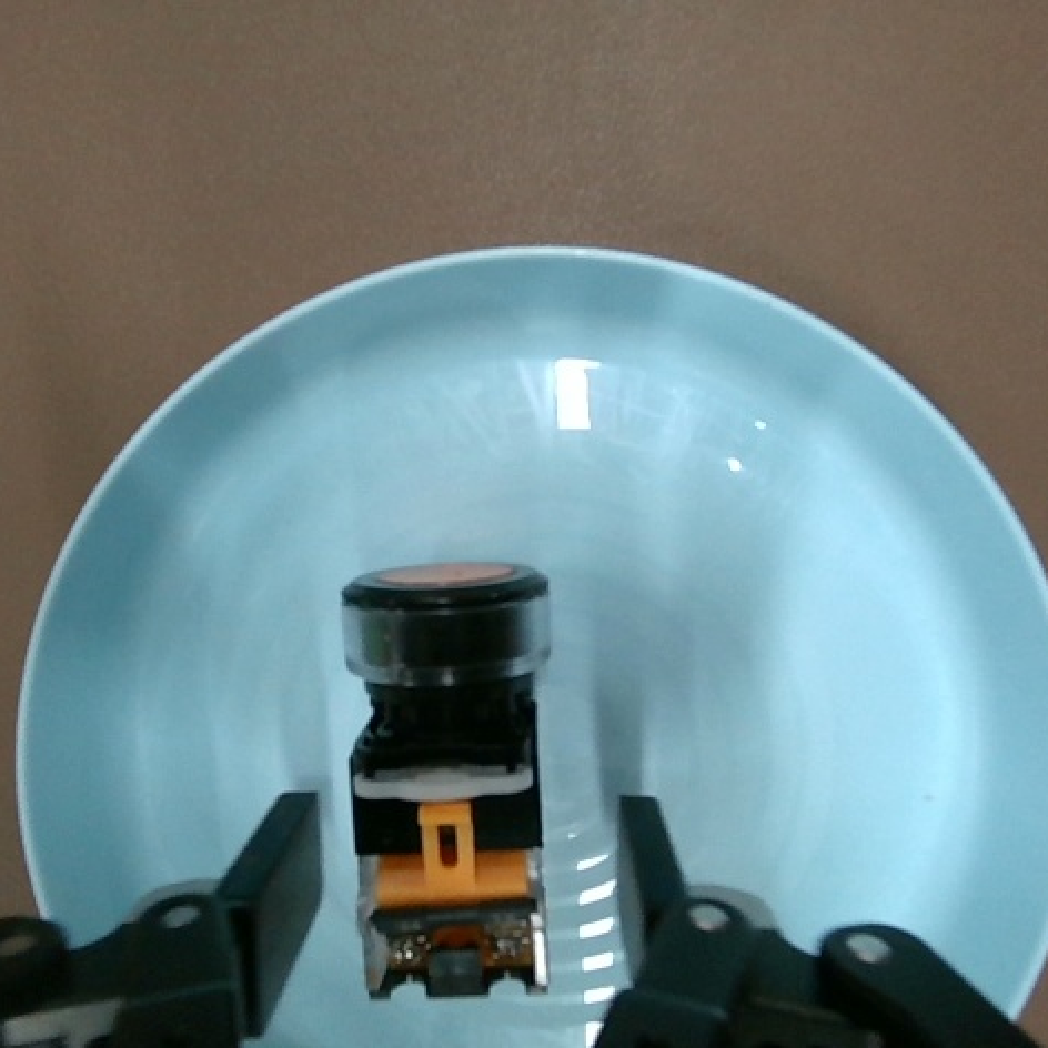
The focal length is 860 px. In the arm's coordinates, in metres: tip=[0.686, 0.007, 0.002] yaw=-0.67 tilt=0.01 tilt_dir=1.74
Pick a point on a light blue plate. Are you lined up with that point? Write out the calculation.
Light blue plate: at (811, 649)
Where the gripper would land: (466, 867)
Gap right in the image ≈ 0.067 m
Gap up in the image ≈ 0.041 m
Image right, in the arm's axes = (cos(yaw), sin(yaw)) = (cos(-0.67), sin(-0.67)) = (0.784, -0.621)
Image up, in the arm's axes = (-sin(yaw), cos(yaw)) = (0.621, 0.784)
Move = gap right · image right + gap up · image up = 0.067 · (0.784, -0.621) + 0.041 · (0.621, 0.784) = (0.078, -0.009) m
New position = tip + move = (0.686, 0.007) + (0.078, -0.009) = (0.764, -0.002) m
Length of the move = √(0.078² + (-0.009)²) = 0.079 m
Lined up (within 0.02 m)? 0.079 ≥ 0.02, so no
